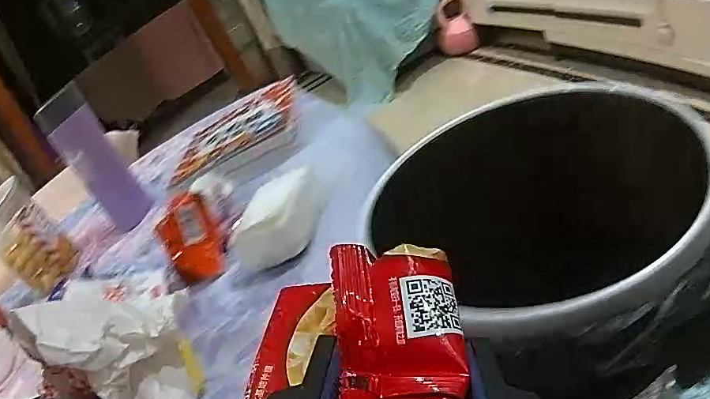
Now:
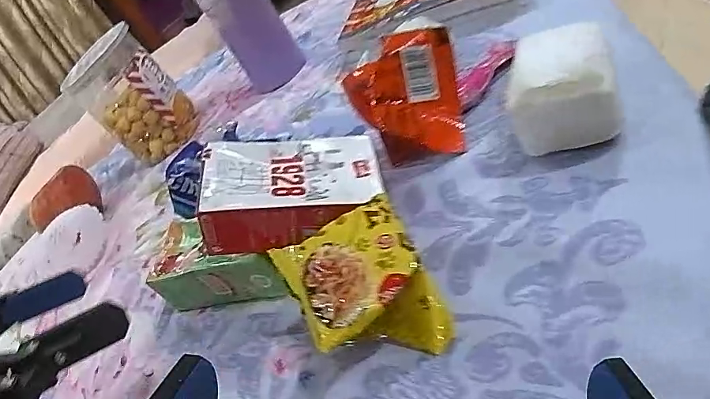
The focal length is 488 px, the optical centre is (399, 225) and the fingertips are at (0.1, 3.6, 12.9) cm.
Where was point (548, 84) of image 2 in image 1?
[255, 224]
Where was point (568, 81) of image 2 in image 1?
[267, 220]
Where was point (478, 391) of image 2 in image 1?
out of view
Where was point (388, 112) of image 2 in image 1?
[176, 251]
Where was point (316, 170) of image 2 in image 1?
[128, 296]
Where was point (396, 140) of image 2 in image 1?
[181, 270]
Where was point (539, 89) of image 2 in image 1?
[249, 229]
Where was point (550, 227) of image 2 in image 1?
[258, 319]
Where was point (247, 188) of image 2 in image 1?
[87, 313]
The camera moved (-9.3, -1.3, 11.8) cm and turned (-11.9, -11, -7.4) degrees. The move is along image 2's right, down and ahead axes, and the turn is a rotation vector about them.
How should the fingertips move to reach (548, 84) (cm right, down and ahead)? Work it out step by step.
In image 1: (255, 224)
Lens distortion: too large to triangulate
Depth by eye ≈ 19.5 cm
Right of the camera ≈ 6.4 cm
Down from the camera ≈ -6.0 cm
From the fingertips = (right, down, depth) − fingertips = (6.4, -6.0, 19.5) − (0.1, 3.6, 12.9) = (6.3, -9.6, 6.6) cm
If I closed now, would that point be between the fingertips? no
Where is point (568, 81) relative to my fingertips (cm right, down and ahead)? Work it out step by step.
In image 1: (267, 220)
Lens distortion: too large to triangulate
Depth by eye ≈ 19.0 cm
Right of the camera ≈ 7.1 cm
Down from the camera ≈ -6.0 cm
From the fingertips = (right, down, depth) − fingertips = (7.1, -6.0, 19.0) − (0.1, 3.6, 12.9) = (7.0, -9.6, 6.1) cm
If I closed now, would that point be between the fingertips? no
